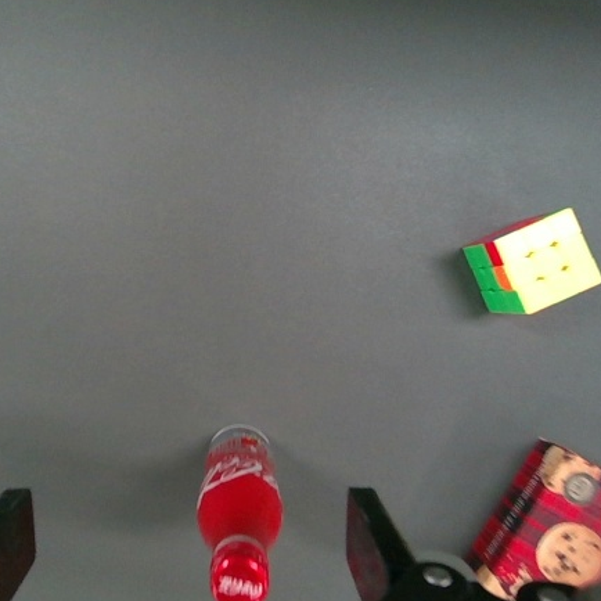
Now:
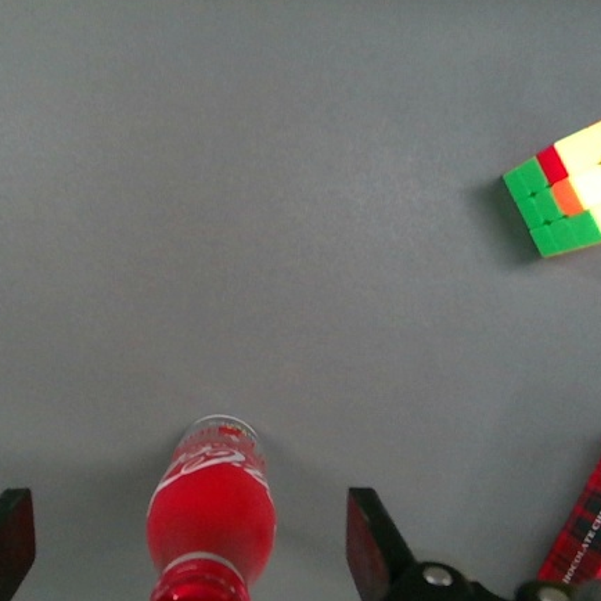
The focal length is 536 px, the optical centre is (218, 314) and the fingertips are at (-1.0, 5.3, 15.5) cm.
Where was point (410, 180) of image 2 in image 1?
[391, 248]
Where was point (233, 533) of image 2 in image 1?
[257, 522]
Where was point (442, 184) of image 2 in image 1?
[415, 253]
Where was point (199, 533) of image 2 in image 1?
[236, 522]
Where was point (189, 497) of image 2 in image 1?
[227, 498]
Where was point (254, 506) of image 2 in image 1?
[269, 502]
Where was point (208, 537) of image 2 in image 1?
[242, 525]
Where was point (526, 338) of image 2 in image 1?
[474, 373]
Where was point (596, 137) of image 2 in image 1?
[525, 236]
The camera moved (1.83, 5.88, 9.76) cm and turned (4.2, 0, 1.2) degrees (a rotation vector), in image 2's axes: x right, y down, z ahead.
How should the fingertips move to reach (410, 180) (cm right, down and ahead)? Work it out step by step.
Match in image 1: (391, 248)
Lens distortion: small
Corrected for the turn = (391, 248) rotated by (-4.2, 0, -1.2) degrees = (389, 284)
Disparity in y = 284 - 180 = 104 px
Pixels from centre = 284 - 314 = -30 px
Depth = (focal length * move down - pixels from centre * move ahead) / disparity = (536 * 5.88 - (-30) * 9.76) / 104 = (3151.68 - (-292.8)) / 104 = 3444.48 / 104 = 33.1 cm
Right of the camera = (x - centre x) * depth / focal length = (410 - 218) * 33.1 / 536 = 11.9 cm
Down from the camera = (y - centre y) * depth / focal length = (180 - 314) * 33.1 / 536 = -8.3 cm
Offset = (right, down, depth) - fingertips = (11.9, -8.3, 33.1) - (-1.0, 5.3, 15.5) = (12.9, -13.6, 17.6) cm
Between the fingers? no
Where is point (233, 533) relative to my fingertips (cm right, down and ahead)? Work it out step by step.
Match in image 1: (257, 522)
Lens distortion: small
Corrected for the turn = (257, 522) rotated by (-4.2, 0, -1.2) degrees = (263, 568)
Disparity in y = 568 - 533 = 35 px
Pixels from centre = 568 - 314 = 254 px
Depth = (focal length * move down - pixels from centre * move ahead) / disparity = (536 * 5.88 - 254 * 9.76) / 35 = (3151.68 - 2479.04) / 35 = 672.64 / 35 = 19.2 cm
Right of the camera = (x - centre x) * depth / focal length = (233 - 218) * 19.2 / 536 = 0.5 cm
Down from the camera = (y - centre y) * depth / focal length = (533 - 314) * 19.2 / 536 = 7.8 cm
Offset = (right, down, depth) - fingertips = (0.5, 7.8, 19.2) - (-1.0, 5.3, 15.5) = (1.5, 2.5, 3.7) cm
Between the fingers? no
